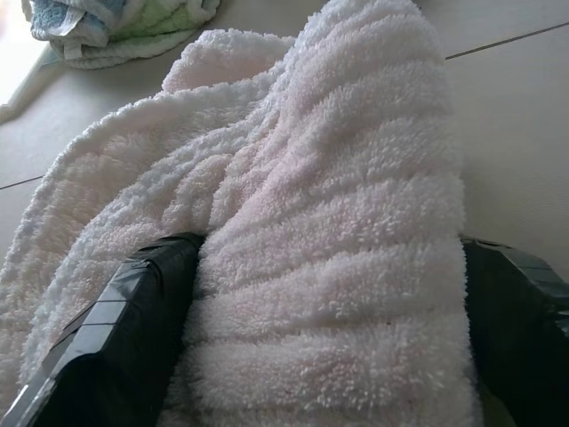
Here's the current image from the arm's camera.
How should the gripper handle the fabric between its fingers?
Close the fingers firmly enough to pinch the thick, soft folds, then lift slowly so the cloth doesn't slip out.
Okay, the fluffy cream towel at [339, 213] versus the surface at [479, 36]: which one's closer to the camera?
The fluffy cream towel at [339, 213].
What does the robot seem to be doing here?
It seems to be picking up or folding a fluffy towel with its gripper.
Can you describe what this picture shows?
Two dark gripper fingers are on either side of a fluffy, pale pinkish-white ribbed towel on a light tiled surface, with a bundle of blue, white and green cloth behind it.
